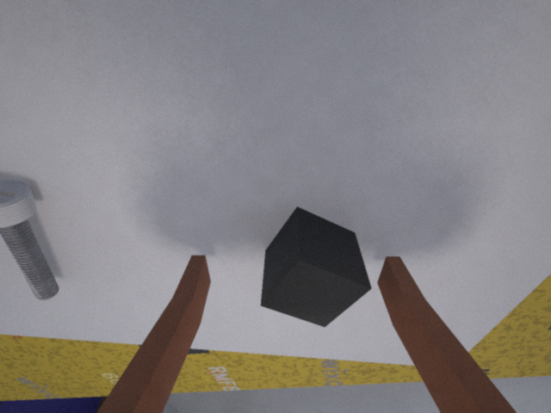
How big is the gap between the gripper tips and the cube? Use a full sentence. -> The Euclidean distance from the gripper fingertips to the cube is 3.2 cm.
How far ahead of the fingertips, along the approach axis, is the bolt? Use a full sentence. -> The fingertips would draw level with the bolt after a forward move of 0.6 cm.
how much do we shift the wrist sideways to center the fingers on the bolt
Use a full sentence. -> Centering the tool tip on the bolt calls for a sideways translation of 13.8 cm to the left.
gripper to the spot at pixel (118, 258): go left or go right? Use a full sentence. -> Relative to the gripper, the spot at pixel (118, 258) is on the left.
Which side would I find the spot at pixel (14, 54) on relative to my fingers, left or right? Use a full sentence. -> Compared with the jaws, the spot at pixel (14, 54) is off to the left.
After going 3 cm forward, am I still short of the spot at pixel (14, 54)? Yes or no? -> no
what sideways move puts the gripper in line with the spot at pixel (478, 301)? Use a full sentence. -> The sideways correction needed to align the end effector with the spot at pixel (478, 301) is 12.3 cm to the right.
